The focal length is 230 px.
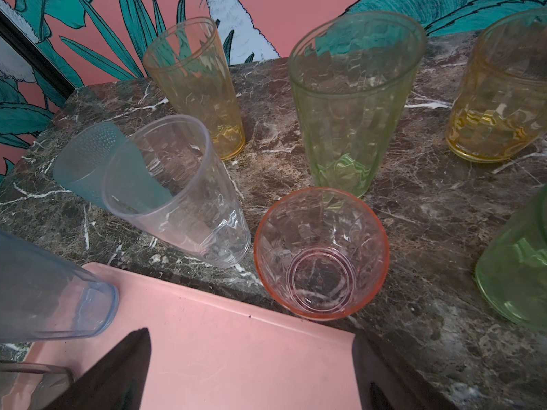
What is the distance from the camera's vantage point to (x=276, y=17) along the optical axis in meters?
0.393

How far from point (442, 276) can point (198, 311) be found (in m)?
0.229

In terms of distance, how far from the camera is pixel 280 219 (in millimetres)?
181

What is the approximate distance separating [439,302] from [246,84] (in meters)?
0.391

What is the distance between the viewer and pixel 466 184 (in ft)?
0.816

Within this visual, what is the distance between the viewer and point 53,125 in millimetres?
514

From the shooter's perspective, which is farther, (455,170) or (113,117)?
(113,117)

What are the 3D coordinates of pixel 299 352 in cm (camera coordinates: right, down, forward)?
(2.1, 12.0, 20.0)

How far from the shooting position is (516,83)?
0.186 meters

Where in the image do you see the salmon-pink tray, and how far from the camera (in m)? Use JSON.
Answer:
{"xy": [226, 354], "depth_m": 0.208}

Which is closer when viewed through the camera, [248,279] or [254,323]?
[254,323]

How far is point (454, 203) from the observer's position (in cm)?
24.2

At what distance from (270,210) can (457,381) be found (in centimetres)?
17.8

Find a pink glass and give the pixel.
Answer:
(321, 252)

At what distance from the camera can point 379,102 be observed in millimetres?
147

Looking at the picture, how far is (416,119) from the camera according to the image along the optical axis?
0.299 metres

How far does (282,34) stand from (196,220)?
0.389m

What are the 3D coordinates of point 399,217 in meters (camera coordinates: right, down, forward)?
(0.124, 0.013, 0.245)

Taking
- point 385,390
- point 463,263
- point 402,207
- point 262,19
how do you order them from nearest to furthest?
point 385,390, point 463,263, point 402,207, point 262,19
